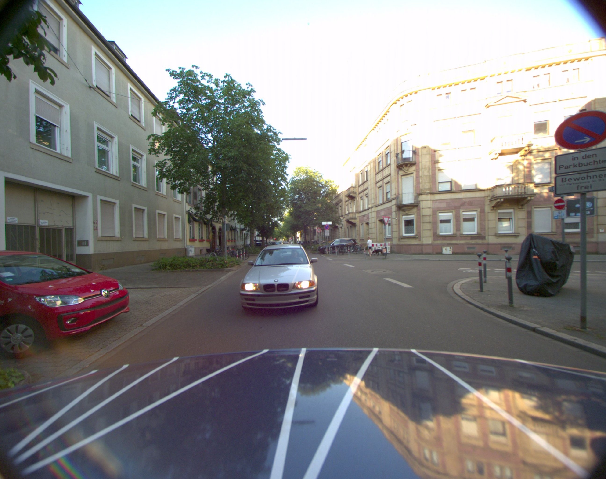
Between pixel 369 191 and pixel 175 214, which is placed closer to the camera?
pixel 175 214

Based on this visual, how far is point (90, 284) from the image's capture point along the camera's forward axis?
13.5ft

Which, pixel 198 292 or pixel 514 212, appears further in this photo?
pixel 514 212

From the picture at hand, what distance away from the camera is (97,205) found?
10.8 meters

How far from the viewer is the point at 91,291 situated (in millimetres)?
3831

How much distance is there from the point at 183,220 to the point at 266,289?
63.3 feet

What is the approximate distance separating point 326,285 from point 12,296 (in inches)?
263

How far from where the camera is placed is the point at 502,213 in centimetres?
1632

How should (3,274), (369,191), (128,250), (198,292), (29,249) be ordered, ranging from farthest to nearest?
(369,191) → (128,250) → (29,249) → (198,292) → (3,274)

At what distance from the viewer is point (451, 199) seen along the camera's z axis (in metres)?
17.3

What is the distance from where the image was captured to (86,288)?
3834mm

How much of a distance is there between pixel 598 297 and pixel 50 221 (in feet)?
61.9

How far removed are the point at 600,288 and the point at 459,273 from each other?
3.76 m

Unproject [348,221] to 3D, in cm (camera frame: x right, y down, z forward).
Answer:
(644, -296, 3106)

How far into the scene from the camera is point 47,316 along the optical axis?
3161 mm

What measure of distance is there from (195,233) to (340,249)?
15.4 meters

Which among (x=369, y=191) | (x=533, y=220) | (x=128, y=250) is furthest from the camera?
(x=369, y=191)

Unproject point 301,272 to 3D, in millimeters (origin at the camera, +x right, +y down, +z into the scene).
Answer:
(-64, 751, 5250)

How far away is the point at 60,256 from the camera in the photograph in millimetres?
10206

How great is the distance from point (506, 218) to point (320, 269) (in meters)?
15.7

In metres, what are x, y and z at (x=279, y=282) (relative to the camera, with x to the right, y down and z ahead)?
(-0.52, 0.86, 4.47)

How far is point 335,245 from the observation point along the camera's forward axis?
24.0 metres

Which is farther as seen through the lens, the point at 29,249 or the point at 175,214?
the point at 175,214
